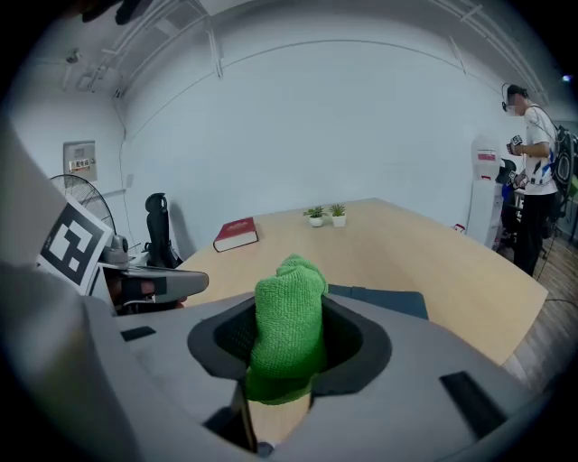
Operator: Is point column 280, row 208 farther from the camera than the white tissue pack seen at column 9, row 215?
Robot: Not in this picture.
Operator: Does this frame include the cloth?
Robot: Yep.
